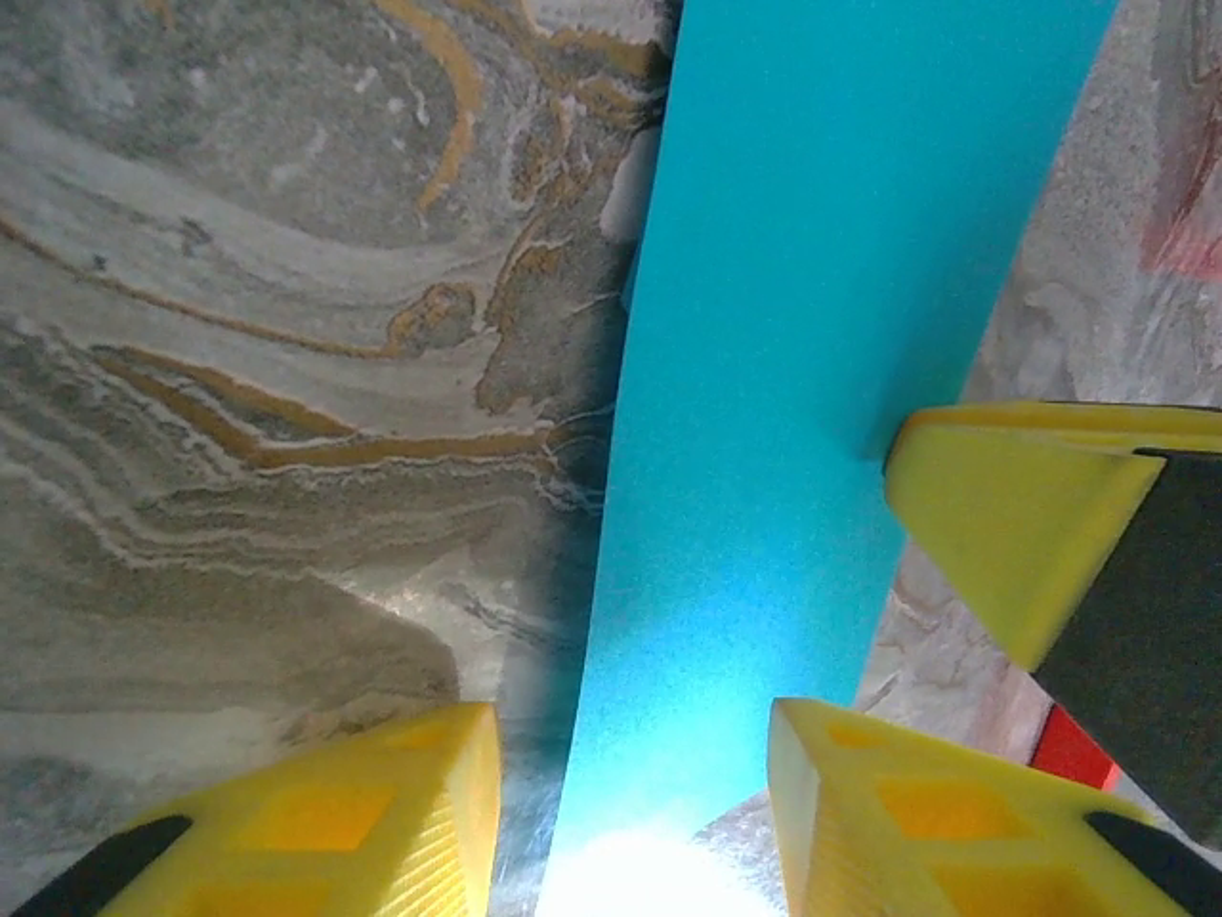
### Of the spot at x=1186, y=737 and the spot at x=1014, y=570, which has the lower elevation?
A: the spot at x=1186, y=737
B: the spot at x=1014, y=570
B: the spot at x=1014, y=570

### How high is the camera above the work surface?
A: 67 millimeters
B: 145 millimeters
A: 67 millimeters

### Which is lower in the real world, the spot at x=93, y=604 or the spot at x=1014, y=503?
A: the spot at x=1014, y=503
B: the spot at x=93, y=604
B: the spot at x=93, y=604

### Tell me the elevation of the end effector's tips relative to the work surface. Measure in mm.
17 millimeters

